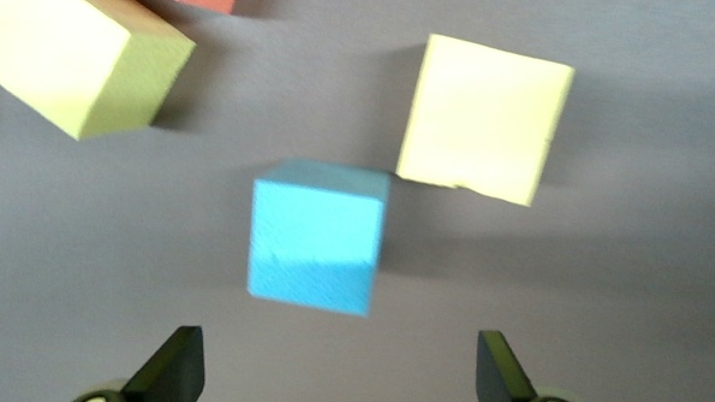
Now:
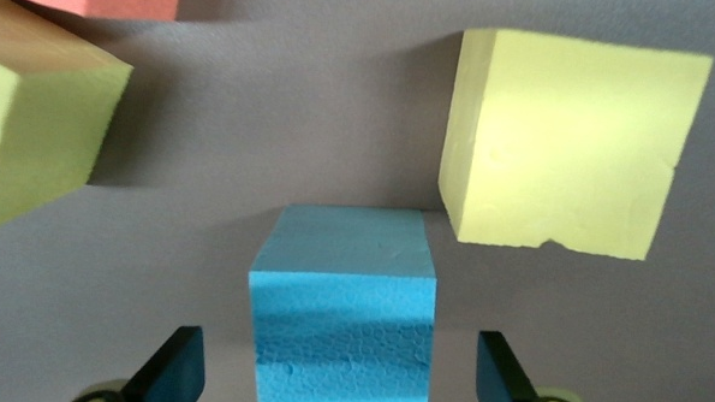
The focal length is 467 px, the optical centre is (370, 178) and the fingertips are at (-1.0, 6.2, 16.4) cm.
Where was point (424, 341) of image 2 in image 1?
[370, 246]
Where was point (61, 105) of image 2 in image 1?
[147, 59]
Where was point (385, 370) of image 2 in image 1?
[341, 266]
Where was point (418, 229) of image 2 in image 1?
[383, 180]
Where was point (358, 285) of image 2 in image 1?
[328, 201]
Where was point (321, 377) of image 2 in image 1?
[296, 268]
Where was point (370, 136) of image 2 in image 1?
[357, 112]
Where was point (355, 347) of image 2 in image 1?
[322, 247]
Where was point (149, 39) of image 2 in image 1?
[210, 25]
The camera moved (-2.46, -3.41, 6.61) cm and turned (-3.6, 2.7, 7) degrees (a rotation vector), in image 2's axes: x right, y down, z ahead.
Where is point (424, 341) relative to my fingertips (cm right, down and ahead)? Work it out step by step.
In image 1: (370, 246)
Lens distortion: small
With the camera's turn undone = (370, 246) rotated by (3.6, -2.7, -7) degrees = (355, 217)
Disparity in y = 217 - 341 = -124 px
Pixels from centre = 217 - 178 = 39 px
Depth = (focal length * move down - pixels from centre * move ahead) / disparity = (467 * (-3.41) - 39 * 6.61) / (-124) = (-1592.47 - 257.79) / (-124) = -1850.26 / (-124) = 14.9 cm
Right of the camera = (x - centre x) * depth / focal length = (424 - 370) * 14.9 / 467 = 1.7 cm
Down from the camera = (y - centre y) * depth / focal length = (341 - 178) * 14.9 / 467 = 5.2 cm
From the fingertips = (right, down, depth) - fingertips = (1.7, 5.2, 14.9) - (-1.0, 6.2, 16.4) = (2.7, -1.0, -1.5) cm
Would the fingertips close on that exact spot? maybe
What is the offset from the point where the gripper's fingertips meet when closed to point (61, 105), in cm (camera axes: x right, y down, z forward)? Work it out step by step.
In image 1: (147, 59)
Lens distortion: small
With the camera's turn undone = (147, 59) rotated by (3.6, -2.7, -7) degrees = (100, 55)
Disparity in y = 55 - 105 = -50 px
Pixels from centre = 55 - 178 = -123 px
Depth = (focal length * move down - pixels from centre * move ahead) / disparity = (467 * (-3.41) - (-123) * 6.61) / (-50) = (-1592.47 - (-813.03)) / (-50) = -779.44 / (-50) = 15.6 cm
Right of the camera ~ -10.5 cm
Down from the camera ~ -2.5 cm
From the fingertips = (right, down, depth) - fingertips = (-10.5, -2.5, 15.6) - (-1.0, 6.2, 16.4) = (-9.5, -8.7, -0.8) cm
Would the fingertips close on that exact spot? no
